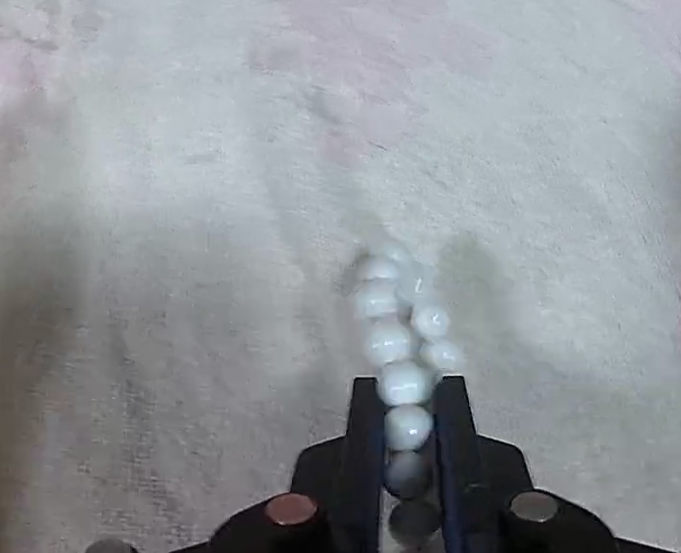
[request] Please identify which of the spot at pixel x=618, y=81 and the spot at pixel x=23, y=374 is nearest the camera.
[reply] Between the spot at pixel x=23, y=374 and the spot at pixel x=618, y=81, the nearer to the camera turns out to be the spot at pixel x=23, y=374.
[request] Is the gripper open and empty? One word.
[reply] No
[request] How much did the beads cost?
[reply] The photo doesn't show what the beads cost.
[request] I want to know how far the pale cloth at x=302, y=15 is from the camera. Answer in centimetres.
[reply] The camera sees the pale cloth at x=302, y=15 at a depth of 21.2 centimetres.
[request] What's the 3D distance the pale cloth at x=302, y=15 to the spot at pixel x=484, y=78? Answer in centimetres.
[reply] A string stretched from the pale cloth at x=302, y=15 to the spot at pixel x=484, y=78 would measure 7.6 centimetres.
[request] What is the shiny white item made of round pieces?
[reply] A string of beads
